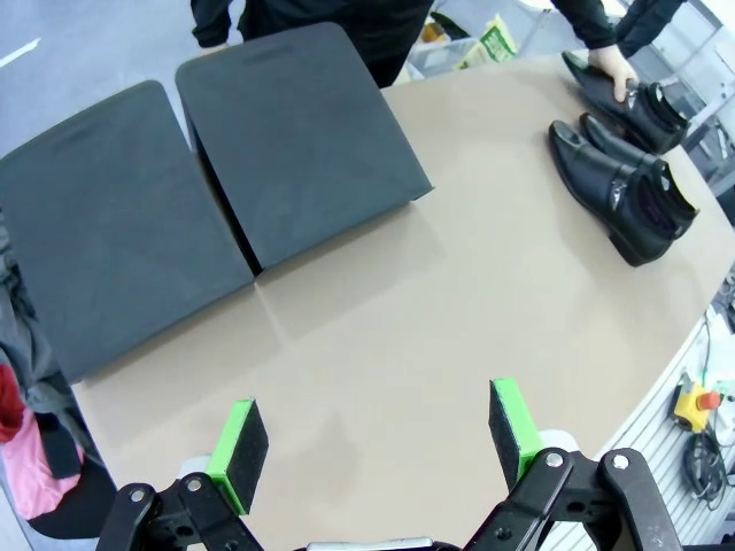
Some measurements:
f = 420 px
From this vantage point, how far off is point (604, 350)?
A. 31.5 centimetres
B. 19.3 centimetres
C. 51.5 centimetres
C

what is distance of point (99, 122) to the camera
A. 34.7 centimetres
B. 16.7 centimetres
A

Along the viewing direction, how far away is point (440, 405)?
A. 44.7 centimetres
B. 24.5 centimetres
C. 81.5 centimetres
D. 13.4 centimetres
A

Is point (428, 390) nearer the camera than point (161, 454), or is it the reverse?
A. point (161, 454)
B. point (428, 390)
A

Point (66, 43) nearer to the lens than point (633, 470)?
A. Yes
B. No
B

What's the 3D distance point (604, 350) to point (440, 405)?
A. 26.3 centimetres
B. 54.7 centimetres
C. 12.7 centimetres
A

